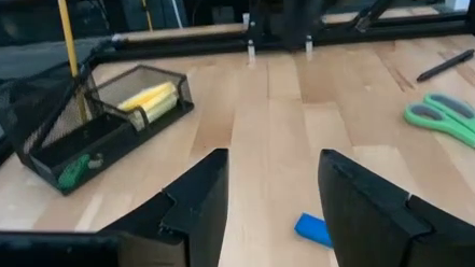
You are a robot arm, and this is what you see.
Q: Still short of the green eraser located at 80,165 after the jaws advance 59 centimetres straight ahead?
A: no
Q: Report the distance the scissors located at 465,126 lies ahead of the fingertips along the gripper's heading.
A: Still 26.2 centimetres.
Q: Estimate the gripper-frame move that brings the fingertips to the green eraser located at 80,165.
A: Move the gripper 18.9 centimetres to the left, 13.7 centimetres down and 23.6 centimetres forward.
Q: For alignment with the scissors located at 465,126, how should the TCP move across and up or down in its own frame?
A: The sideways and vertical offset from the gripper's axis to the scissors located at 465,126 is 23.9 centimetres to the right and 10.2 centimetres down.
